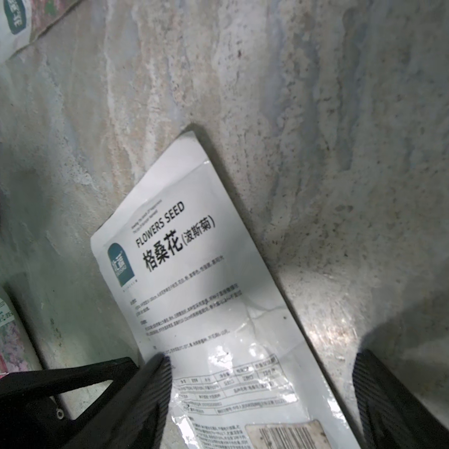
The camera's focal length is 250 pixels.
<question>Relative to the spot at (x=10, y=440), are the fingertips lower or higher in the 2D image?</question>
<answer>In the 2D image, the fingertips appear higher than the spot at (x=10, y=440).</answer>
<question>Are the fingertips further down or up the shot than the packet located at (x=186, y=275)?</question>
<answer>In the shot, the fingertips appear further down.</answer>
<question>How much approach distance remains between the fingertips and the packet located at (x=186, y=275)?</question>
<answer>The packet located at (x=186, y=275) lies ahead of the gripper tips, along the gripper axis, by 40 mm.</answer>
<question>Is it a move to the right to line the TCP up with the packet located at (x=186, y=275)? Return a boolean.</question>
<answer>False</answer>
